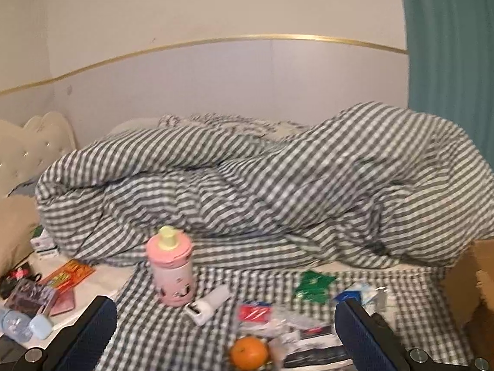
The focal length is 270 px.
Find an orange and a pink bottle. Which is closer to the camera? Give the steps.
Orange: pixel (248, 353), depth ≈ 36.0 cm
Pink bottle: pixel (169, 250), depth ≈ 45.2 cm
Depths: 36.0 < 45.2
Closer: orange
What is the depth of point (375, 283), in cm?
48.9
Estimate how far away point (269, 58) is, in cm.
108.6
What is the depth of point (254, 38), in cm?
104.3
